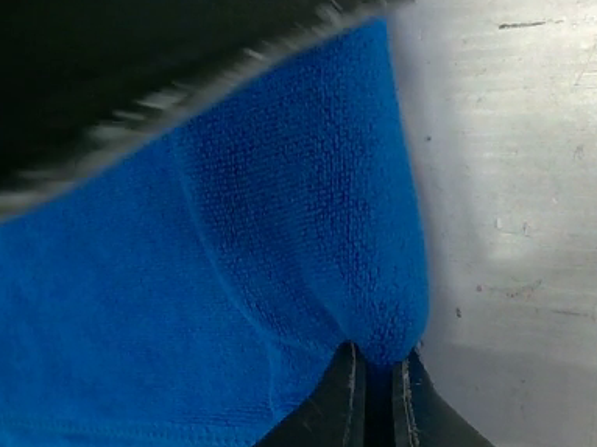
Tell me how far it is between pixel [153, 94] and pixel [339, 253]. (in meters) ~0.076 meters.
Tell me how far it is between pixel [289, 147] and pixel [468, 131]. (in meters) ~0.043 meters.
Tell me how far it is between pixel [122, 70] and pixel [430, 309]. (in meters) ~0.098 meters.
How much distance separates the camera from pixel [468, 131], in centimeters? ~13.8 centimeters.
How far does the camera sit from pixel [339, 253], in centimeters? ~14.4 centimeters.
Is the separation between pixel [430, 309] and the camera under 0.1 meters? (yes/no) No.
